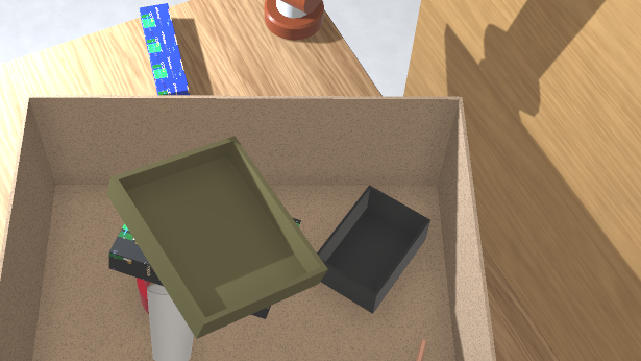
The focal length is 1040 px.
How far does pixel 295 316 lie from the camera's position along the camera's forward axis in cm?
148.5

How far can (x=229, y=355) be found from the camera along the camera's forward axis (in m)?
1.447

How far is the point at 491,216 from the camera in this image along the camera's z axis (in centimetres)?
223.3

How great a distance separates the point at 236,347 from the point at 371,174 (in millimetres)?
342

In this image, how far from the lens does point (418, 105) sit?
4.758 feet

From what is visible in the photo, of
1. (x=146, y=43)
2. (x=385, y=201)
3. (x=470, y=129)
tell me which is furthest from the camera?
(x=470, y=129)

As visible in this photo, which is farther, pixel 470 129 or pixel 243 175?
pixel 470 129

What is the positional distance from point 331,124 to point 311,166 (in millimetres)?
109

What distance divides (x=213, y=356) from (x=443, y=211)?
0.407 metres

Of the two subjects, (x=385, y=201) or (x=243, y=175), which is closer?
(x=243, y=175)

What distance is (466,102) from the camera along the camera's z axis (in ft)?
7.039

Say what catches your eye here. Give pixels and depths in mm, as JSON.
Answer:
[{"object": "bin", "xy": [372, 247], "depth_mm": 1551}, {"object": "tray", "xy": [215, 234], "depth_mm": 1368}, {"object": "box", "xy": [164, 50], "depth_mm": 1701}, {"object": "cup", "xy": [168, 328], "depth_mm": 1369}]

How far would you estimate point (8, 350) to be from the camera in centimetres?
129.6

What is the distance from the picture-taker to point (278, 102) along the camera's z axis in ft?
4.707

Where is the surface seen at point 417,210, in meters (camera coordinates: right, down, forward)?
(0.148, 0.046, 1.595)

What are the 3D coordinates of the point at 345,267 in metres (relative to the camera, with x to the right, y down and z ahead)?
(0.037, 0.128, 1.530)

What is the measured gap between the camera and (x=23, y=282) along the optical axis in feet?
4.511

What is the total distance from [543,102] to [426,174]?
1.250ft
